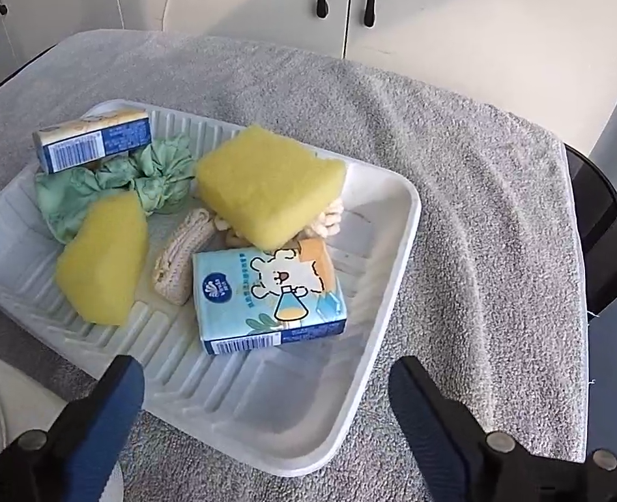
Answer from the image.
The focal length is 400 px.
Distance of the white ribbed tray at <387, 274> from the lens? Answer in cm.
21.3 cm

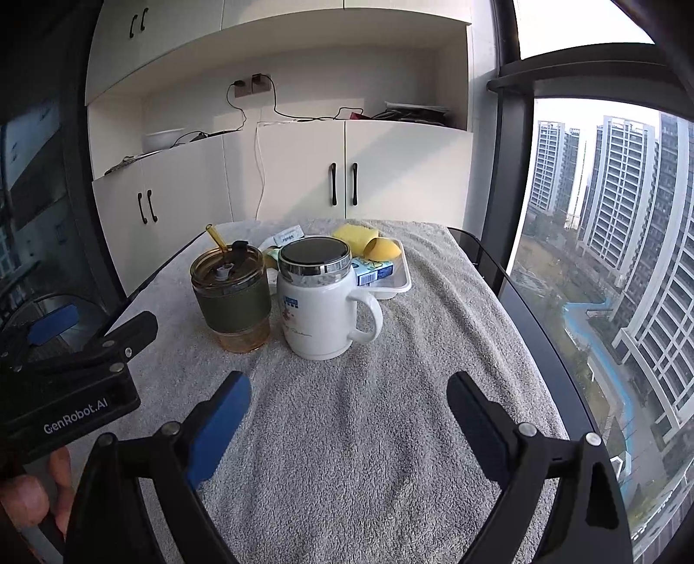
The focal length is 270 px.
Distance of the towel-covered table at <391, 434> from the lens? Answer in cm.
22.3 cm

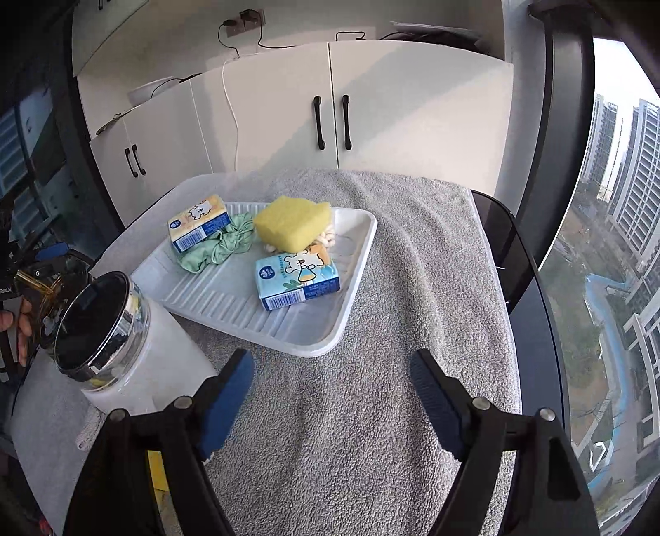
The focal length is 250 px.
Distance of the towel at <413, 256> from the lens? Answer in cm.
26.2 cm

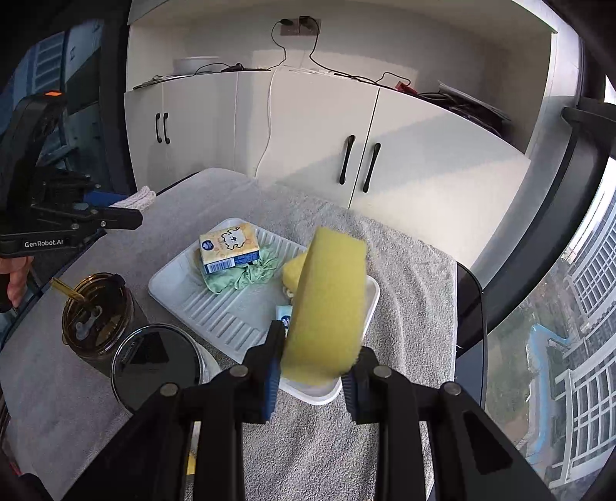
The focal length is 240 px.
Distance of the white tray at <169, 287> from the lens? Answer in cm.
29.4 cm

